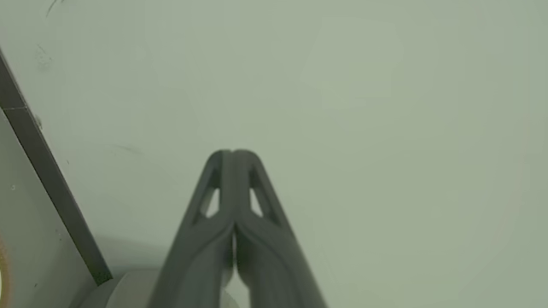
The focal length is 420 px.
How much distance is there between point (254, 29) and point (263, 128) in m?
0.16

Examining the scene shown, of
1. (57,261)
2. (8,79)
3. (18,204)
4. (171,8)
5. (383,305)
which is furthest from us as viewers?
(383,305)

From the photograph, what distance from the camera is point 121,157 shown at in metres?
0.69

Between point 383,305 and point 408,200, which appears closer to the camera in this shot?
point 408,200

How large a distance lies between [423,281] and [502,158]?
11.44 inches

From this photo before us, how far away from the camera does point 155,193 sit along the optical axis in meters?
0.73

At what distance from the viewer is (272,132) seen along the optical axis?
2.075 ft

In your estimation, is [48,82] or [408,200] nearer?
[48,82]

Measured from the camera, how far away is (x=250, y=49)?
55.2 cm

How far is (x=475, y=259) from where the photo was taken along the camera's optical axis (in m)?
0.76

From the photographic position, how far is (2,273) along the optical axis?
440mm

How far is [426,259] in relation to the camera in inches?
30.40

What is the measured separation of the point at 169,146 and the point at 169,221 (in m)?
0.17

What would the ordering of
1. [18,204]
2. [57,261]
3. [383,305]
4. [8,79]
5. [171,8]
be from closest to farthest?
[171,8], [8,79], [18,204], [57,261], [383,305]

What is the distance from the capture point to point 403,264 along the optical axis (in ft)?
2.58

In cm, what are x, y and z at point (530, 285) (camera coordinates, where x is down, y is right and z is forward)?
(22.7, 44.5, 78.9)

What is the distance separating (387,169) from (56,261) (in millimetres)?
609

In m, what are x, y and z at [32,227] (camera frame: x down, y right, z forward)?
(0.127, -0.412, 0.705)

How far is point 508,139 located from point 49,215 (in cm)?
75.6

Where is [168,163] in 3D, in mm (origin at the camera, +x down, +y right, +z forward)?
(16, -171, 686)

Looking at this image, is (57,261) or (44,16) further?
(57,261)

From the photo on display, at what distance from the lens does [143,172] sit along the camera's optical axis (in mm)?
703

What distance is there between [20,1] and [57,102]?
163 millimetres
